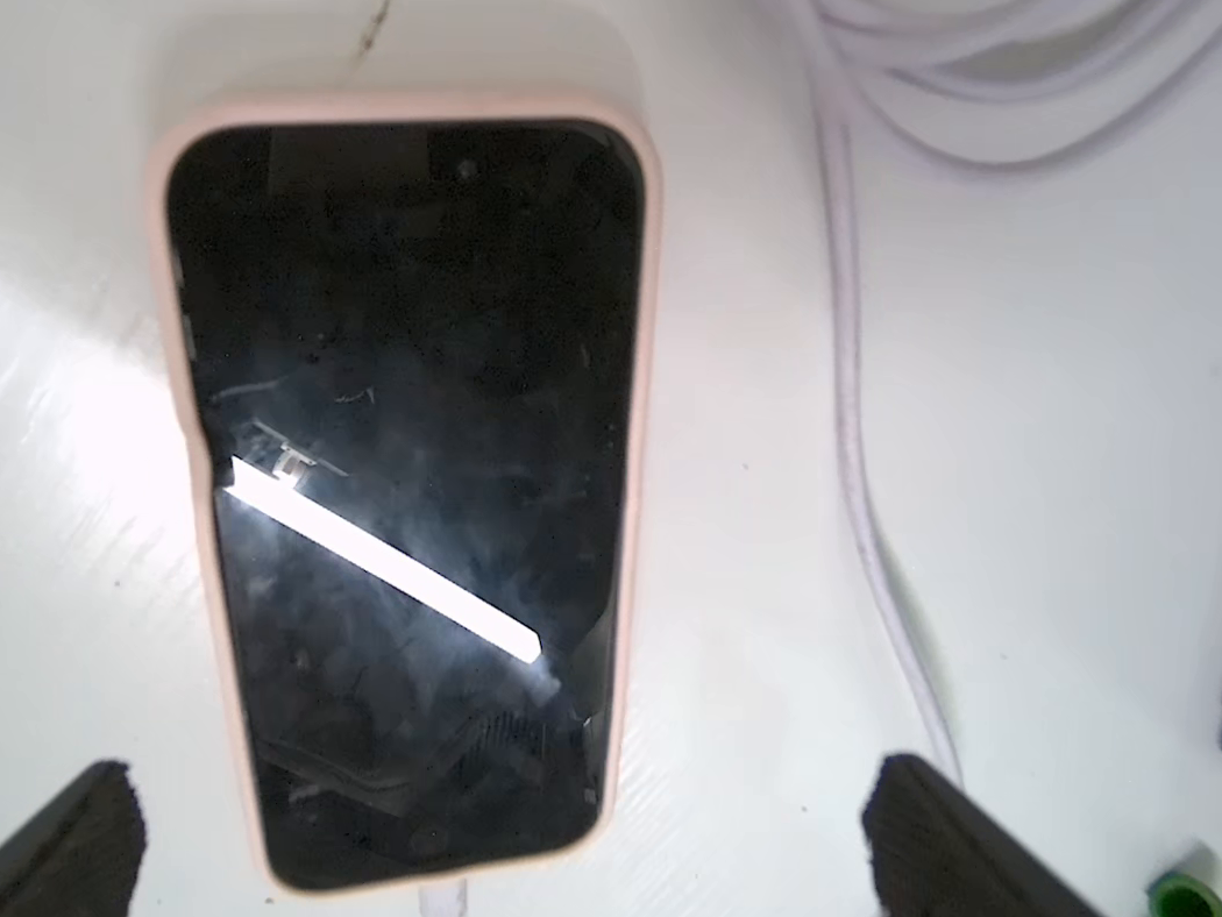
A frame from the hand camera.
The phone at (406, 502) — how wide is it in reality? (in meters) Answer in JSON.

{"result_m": 0.073}

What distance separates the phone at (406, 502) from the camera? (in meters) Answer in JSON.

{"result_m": 0.134}

